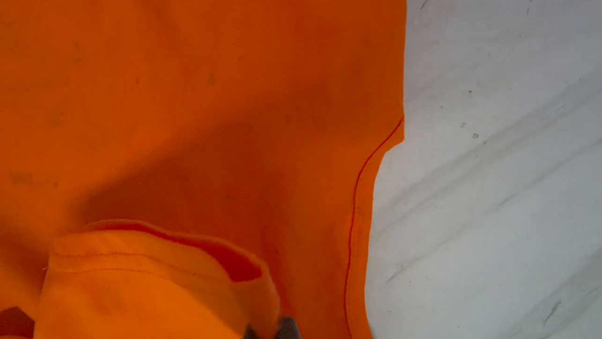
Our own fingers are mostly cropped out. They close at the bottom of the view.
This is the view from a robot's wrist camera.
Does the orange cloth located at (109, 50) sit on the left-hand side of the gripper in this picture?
yes
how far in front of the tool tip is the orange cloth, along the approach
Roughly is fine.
5 inches
